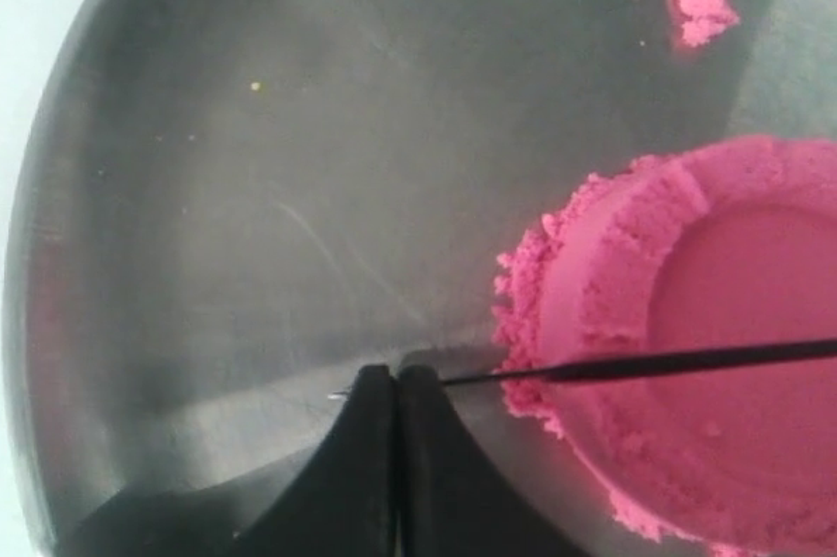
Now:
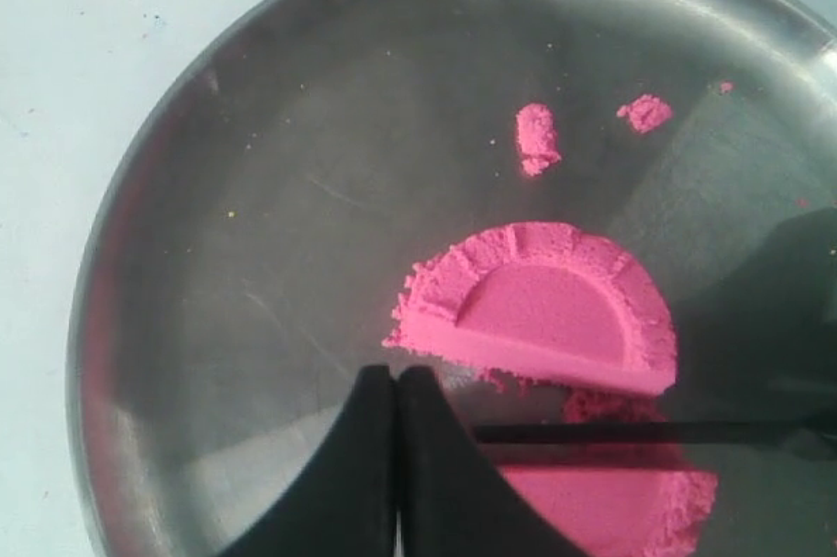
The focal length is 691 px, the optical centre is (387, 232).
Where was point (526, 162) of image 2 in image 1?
[689, 25]
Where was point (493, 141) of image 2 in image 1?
out of view
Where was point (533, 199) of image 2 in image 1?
[698, 79]
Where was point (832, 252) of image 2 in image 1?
out of view
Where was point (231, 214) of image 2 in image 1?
[255, 86]
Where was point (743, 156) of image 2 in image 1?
out of view
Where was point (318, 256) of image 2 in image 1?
[382, 153]
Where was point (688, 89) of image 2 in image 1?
out of view
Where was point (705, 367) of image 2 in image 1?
out of view
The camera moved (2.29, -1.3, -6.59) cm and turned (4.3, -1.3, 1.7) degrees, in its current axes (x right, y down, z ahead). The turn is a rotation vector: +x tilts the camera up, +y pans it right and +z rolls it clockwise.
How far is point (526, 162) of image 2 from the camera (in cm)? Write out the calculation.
Match in image 1: (689, 25)
Lens distortion: small
With the camera's turn undone = (689, 25) rotated by (-4.3, 1.3, -1.7) degrees = (696, 70)
Shift in x = 696 - 526 = 170 px
Pixels from centre = 696 - 387 = 309 px
Depth = (focal length * move right - pixels from centre * move ahead) / shift = (691 * 2.29 - 309 * (-6.59)) / 170 = (1582.39 - (-2036.31)) / 170 = 3618.7 / 170 = 21.3 cm
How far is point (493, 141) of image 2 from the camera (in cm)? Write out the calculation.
Match in image 1: out of view, so can't triangulate
Estimated depth: about 21.9 cm
